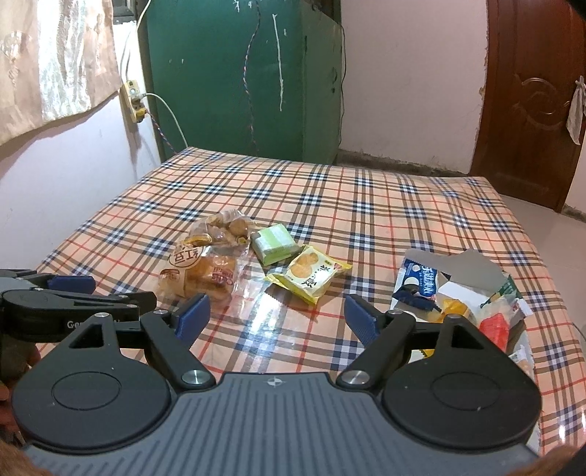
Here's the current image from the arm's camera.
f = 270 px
A grasp on the green packet at pixel (273, 243) requires a jaw opening of about 5.2 cm.
Of the green packet at pixel (273, 243) and the plaid cloth at pixel (363, 217), the one in front from the camera's view is the green packet.
